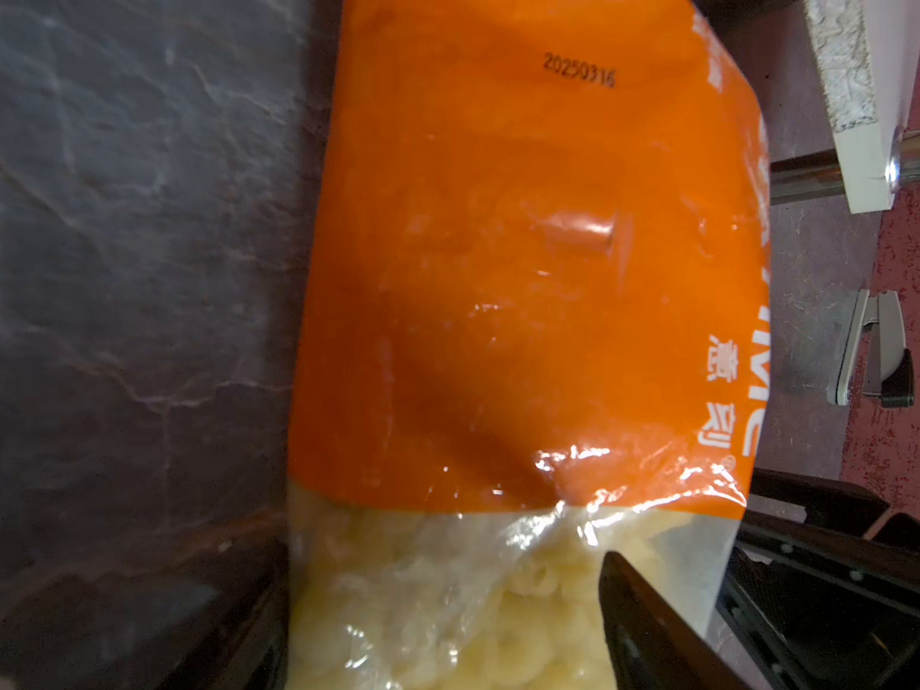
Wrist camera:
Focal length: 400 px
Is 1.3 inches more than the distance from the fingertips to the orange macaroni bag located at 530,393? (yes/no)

no

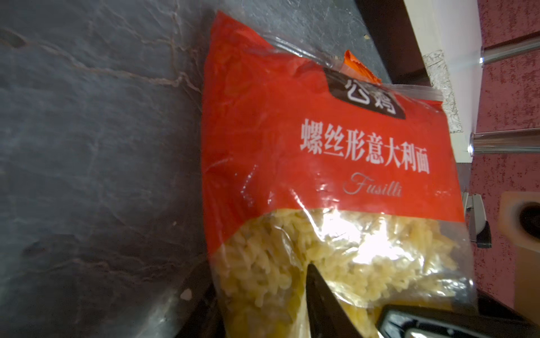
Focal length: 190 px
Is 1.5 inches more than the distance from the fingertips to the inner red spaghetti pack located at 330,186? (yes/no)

no

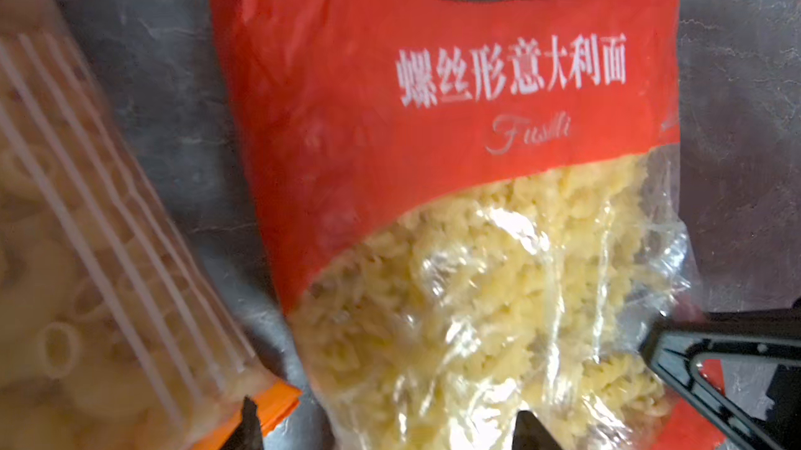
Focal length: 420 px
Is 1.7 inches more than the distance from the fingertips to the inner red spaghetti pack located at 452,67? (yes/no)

no

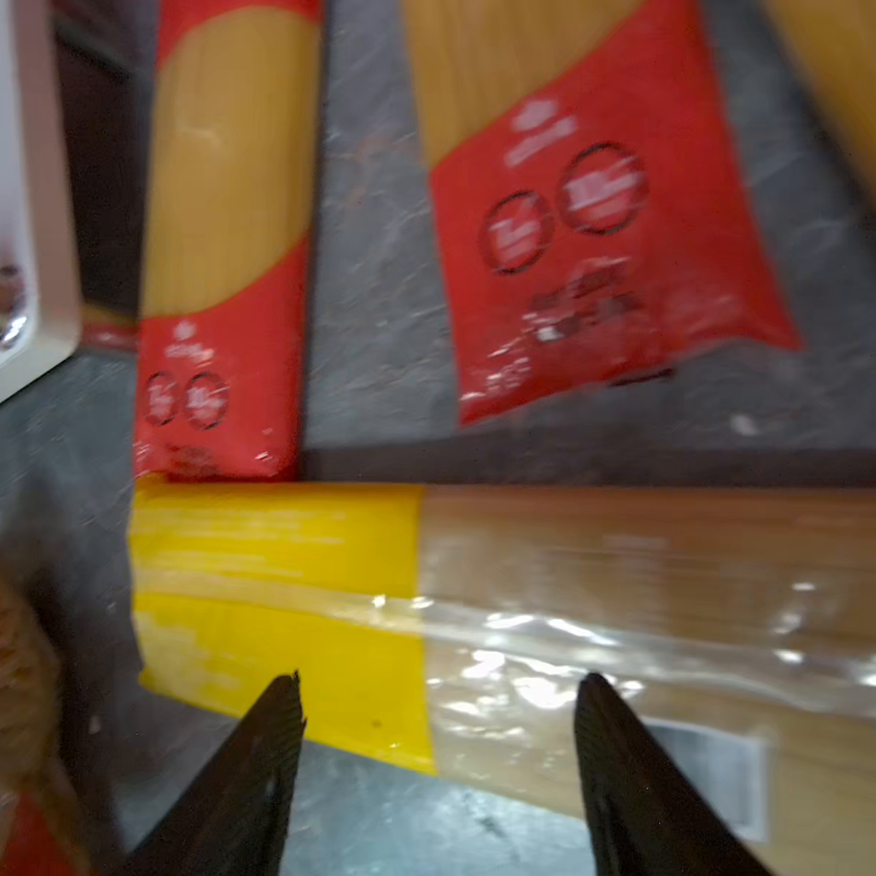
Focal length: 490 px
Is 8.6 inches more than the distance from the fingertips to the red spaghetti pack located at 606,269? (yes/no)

yes

